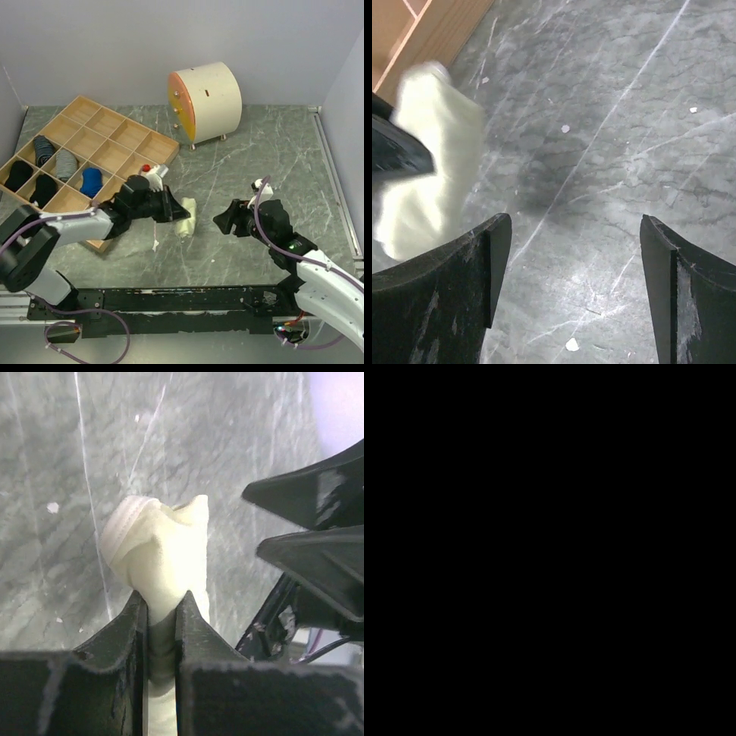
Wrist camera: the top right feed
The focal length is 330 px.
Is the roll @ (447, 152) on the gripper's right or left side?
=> Left
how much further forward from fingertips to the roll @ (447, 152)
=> 4.5 centimetres
